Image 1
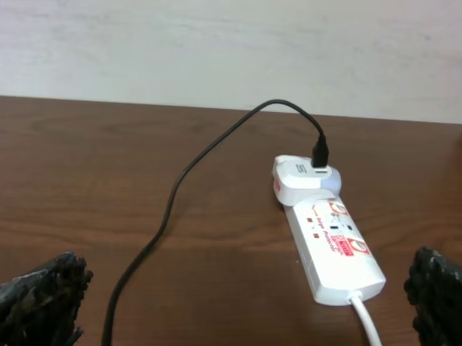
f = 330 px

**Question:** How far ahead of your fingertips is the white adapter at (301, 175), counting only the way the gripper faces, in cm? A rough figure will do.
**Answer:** Approximately 24 cm.

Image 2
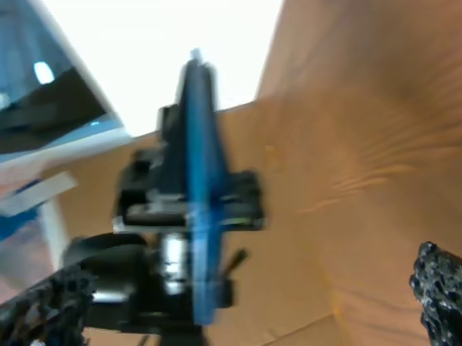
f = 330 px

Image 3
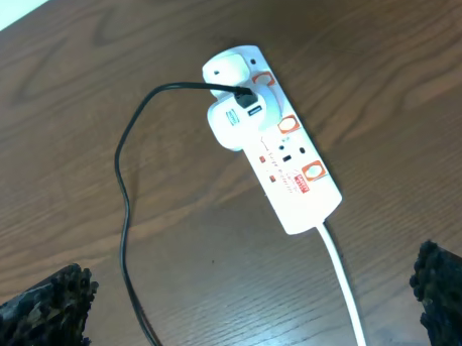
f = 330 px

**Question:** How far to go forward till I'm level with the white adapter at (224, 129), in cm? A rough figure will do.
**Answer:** Approximately 23 cm.

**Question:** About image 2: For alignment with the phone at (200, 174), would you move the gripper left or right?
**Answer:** Left.

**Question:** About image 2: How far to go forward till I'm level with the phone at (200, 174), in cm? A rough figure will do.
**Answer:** Approximately 10 cm.

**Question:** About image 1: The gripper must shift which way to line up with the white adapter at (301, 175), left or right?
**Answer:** Right.

